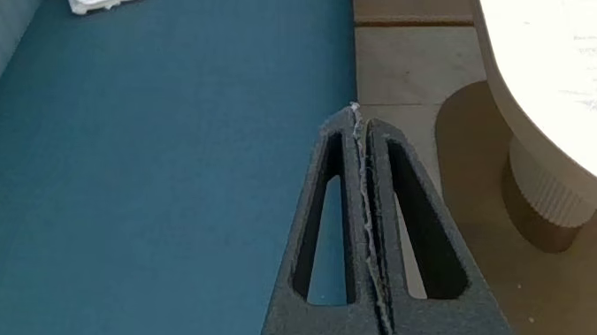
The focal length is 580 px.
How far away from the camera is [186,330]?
21.20 inches

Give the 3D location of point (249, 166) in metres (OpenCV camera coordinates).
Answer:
(-0.056, -0.001, 0.665)

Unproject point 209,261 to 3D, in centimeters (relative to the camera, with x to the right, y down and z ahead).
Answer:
(-9.0, 9.4, 58.6)

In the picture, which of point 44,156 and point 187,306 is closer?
point 187,306

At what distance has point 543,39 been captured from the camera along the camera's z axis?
374 millimetres

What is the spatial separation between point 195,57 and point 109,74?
4.69 inches

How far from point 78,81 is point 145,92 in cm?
10.0

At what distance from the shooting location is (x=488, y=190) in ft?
3.96

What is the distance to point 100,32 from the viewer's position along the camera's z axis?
85.1 cm

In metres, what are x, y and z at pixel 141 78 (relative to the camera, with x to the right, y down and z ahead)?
(-0.211, -0.120, 0.776)

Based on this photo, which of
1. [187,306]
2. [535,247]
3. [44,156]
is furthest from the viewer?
[535,247]

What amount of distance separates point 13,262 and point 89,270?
8.3cm

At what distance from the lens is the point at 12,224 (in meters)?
0.63

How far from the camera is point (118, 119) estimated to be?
726mm

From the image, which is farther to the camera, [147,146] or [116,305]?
[147,146]

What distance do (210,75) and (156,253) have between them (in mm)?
276

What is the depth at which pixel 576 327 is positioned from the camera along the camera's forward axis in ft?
3.34

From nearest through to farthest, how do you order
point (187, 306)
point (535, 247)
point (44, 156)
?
point (187, 306)
point (44, 156)
point (535, 247)

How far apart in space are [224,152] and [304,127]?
102 mm

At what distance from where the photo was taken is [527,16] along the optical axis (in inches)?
15.35

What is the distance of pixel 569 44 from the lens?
371mm

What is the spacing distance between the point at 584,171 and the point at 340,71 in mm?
500

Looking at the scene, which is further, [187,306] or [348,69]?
[348,69]
